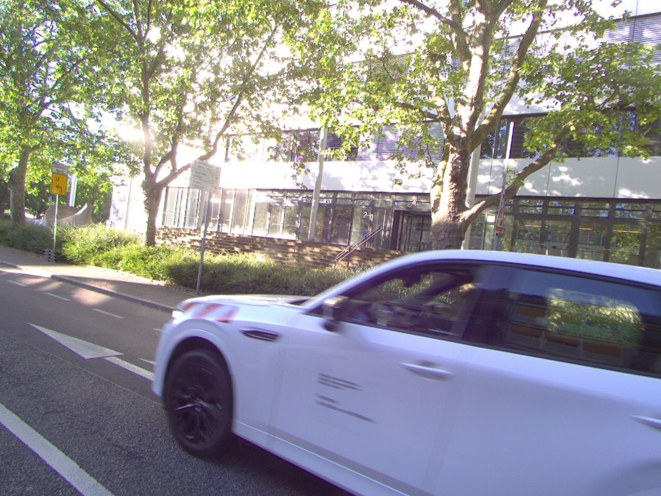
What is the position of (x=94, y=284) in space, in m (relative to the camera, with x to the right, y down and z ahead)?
(-6.47, 0.96, 10.99)

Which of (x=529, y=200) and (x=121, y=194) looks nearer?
(x=529, y=200)

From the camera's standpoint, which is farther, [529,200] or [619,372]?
[529,200]

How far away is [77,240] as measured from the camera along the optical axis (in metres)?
14.9

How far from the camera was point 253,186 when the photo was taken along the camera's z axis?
27766 mm

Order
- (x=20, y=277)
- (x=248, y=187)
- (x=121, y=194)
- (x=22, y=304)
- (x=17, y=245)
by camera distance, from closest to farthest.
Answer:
(x=22, y=304) < (x=20, y=277) < (x=17, y=245) < (x=248, y=187) < (x=121, y=194)

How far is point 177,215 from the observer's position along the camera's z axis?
3371 centimetres

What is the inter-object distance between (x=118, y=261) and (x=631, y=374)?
558 inches

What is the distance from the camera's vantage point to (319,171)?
67.3ft

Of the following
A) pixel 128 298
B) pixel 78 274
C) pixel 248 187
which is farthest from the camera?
pixel 248 187

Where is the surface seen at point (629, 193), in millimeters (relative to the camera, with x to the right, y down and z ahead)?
(12399, -2165, 17338)

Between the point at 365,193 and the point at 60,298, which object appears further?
the point at 365,193

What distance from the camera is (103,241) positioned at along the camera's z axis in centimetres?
1463

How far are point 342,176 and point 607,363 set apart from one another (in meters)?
21.9

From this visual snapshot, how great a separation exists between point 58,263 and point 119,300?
7139 mm

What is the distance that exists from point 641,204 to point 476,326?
2249 cm

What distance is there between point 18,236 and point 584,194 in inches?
963

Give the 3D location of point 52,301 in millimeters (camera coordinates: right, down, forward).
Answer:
(-5694, 1059, 8160)

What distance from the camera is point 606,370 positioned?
300 centimetres

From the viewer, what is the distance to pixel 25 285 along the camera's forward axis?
983cm

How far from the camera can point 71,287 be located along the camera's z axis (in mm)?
10678

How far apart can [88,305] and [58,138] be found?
18.6m

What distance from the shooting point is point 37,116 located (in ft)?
63.9
